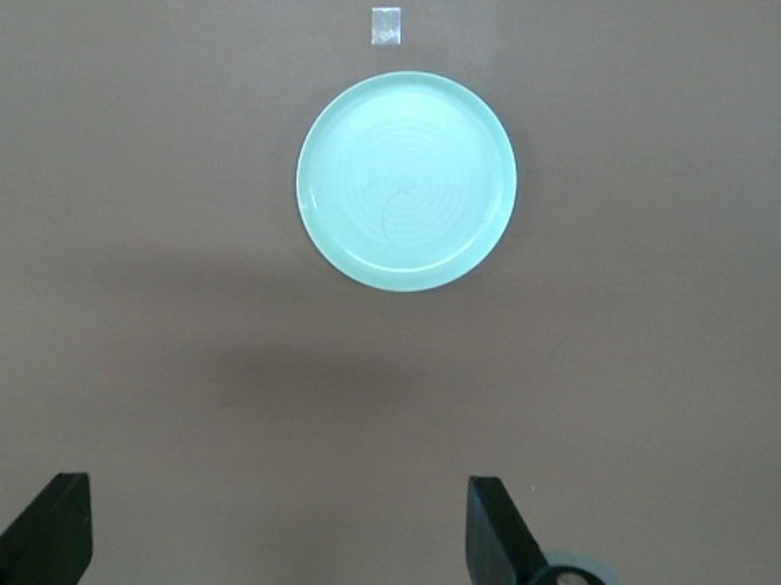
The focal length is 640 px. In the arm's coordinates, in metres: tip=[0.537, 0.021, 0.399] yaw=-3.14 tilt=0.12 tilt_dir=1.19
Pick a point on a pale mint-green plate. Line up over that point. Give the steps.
Pale mint-green plate: at (406, 163)
Spot straight below the gripper: (330, 228)
Error right in the image ≈ 0.065 m
Error up in the image ≈ 0.056 m
Image right, in the arm's axes = (cos(yaw), sin(yaw)) = (cos(-3.14), sin(-3.14)) = (-1.000, -0.002)
Image up, in the arm's axes = (-sin(yaw), cos(yaw)) = (0.002, -1.000)
Move = error right × image right + error up × image up = 0.065 × (-1.000, -0.002) + 0.056 × (0.002, -1.000) = (-0.065, -0.056) m
Goal = tip + move = (0.537, 0.021) + (-0.065, -0.056) = (0.472, -0.035) m
Length of the move = √((-0.065)² + (-0.056)²) = 0.086 m
Lined up before moving (within 0.02 m)? 0.086 ≥ 0.02, so no
